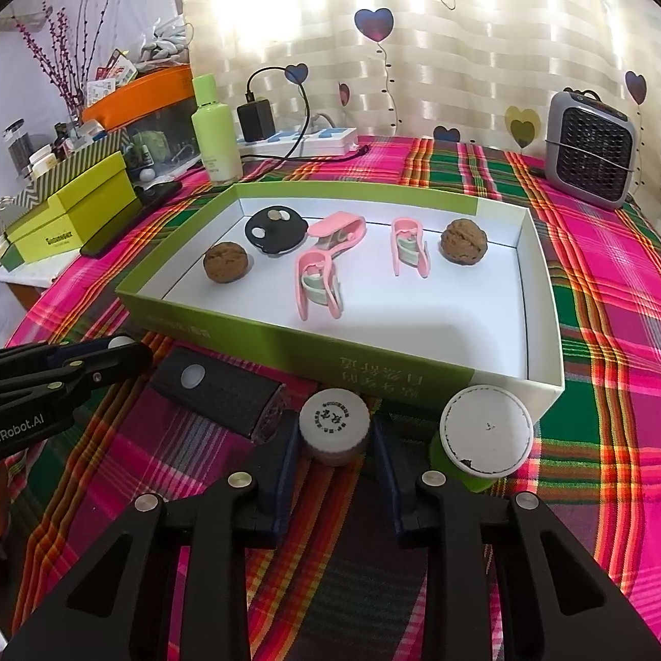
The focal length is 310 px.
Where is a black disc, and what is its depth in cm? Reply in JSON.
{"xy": [276, 232], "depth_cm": 21.3}
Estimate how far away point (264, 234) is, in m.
0.211
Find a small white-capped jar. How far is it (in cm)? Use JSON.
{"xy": [333, 417], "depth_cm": 11.4}
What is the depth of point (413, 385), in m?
0.119
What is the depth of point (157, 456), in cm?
13.0
